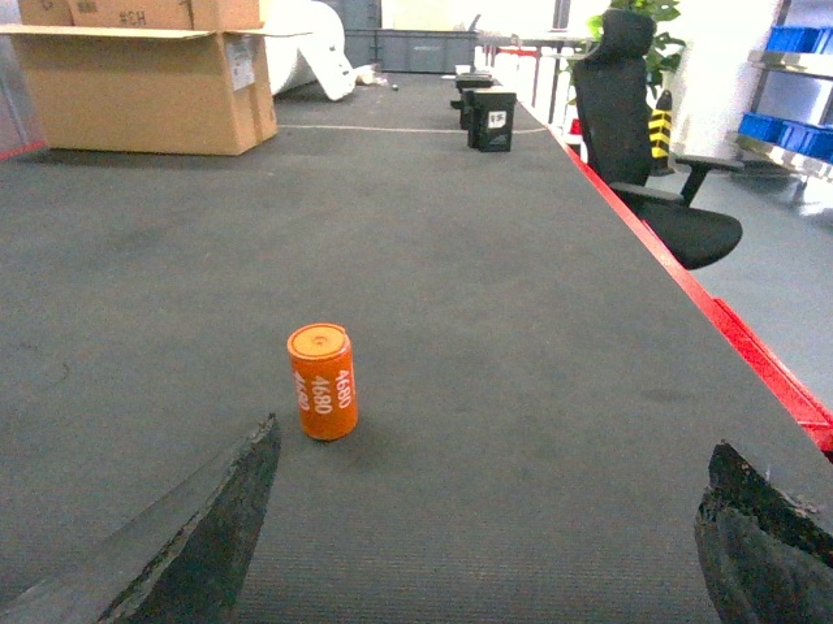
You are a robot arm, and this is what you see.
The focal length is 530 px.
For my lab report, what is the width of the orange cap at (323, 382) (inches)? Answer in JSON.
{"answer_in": 1.6}

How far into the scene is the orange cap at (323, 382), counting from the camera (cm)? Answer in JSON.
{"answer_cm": 37.2}

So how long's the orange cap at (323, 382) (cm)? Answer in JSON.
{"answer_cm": 8.9}

